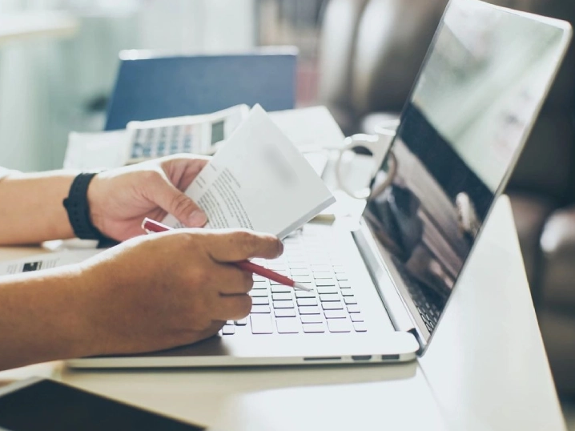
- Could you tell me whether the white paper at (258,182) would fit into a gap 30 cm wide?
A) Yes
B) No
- A
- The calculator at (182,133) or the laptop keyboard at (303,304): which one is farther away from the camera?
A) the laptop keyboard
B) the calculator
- B
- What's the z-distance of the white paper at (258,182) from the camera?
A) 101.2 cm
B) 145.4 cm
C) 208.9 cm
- A
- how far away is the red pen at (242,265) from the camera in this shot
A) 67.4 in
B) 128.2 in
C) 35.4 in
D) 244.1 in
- C
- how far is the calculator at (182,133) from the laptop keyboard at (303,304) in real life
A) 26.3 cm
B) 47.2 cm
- B
